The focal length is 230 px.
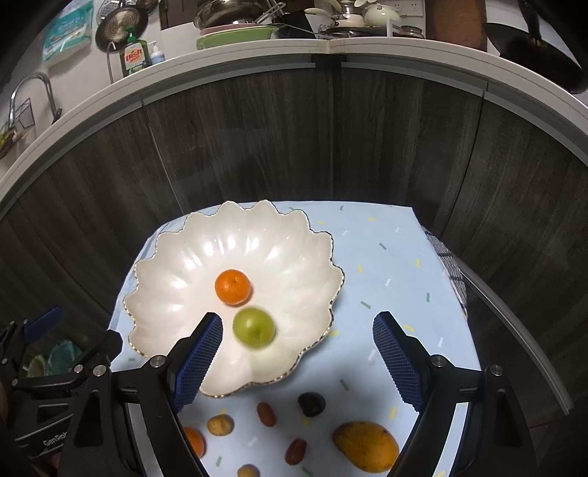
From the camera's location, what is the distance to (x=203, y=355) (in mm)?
85

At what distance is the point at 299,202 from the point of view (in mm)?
449

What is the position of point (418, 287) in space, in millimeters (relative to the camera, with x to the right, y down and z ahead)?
(175, 51, 293)

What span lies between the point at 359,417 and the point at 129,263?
0.61 metres

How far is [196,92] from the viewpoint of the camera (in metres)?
0.34

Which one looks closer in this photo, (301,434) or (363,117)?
(301,434)

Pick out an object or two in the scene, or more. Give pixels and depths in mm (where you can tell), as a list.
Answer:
- white scalloped bowl [176, 293]: 302 mm
- mango [365, 445]
- green round fruit [254, 327]: 229 mm

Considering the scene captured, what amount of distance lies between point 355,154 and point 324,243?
358mm

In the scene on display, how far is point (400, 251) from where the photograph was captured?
342 millimetres

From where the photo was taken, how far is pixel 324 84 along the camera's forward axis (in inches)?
17.82

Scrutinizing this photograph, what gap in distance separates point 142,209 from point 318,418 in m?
0.53

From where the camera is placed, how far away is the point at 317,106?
19.26 inches

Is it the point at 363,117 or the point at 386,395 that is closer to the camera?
the point at 386,395

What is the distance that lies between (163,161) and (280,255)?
1.087ft

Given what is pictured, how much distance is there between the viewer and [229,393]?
165 millimetres

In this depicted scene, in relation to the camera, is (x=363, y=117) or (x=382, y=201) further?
(x=382, y=201)

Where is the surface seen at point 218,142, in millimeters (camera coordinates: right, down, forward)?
(-175, -242, 435)

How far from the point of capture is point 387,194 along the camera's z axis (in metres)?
0.50
